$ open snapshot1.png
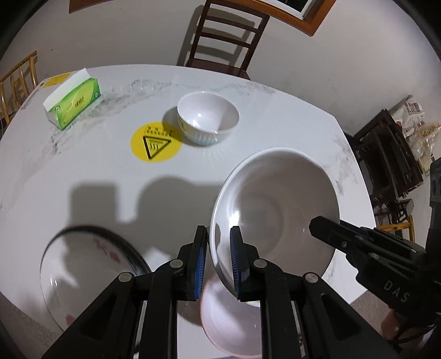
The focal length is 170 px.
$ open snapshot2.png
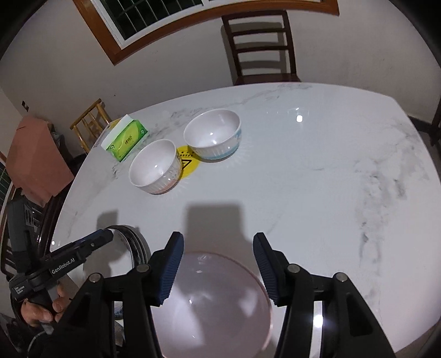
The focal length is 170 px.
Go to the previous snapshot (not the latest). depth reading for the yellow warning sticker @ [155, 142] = 293 mm
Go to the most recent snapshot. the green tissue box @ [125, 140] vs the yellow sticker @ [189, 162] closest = the yellow sticker
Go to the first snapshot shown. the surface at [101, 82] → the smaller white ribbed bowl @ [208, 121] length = 352 mm
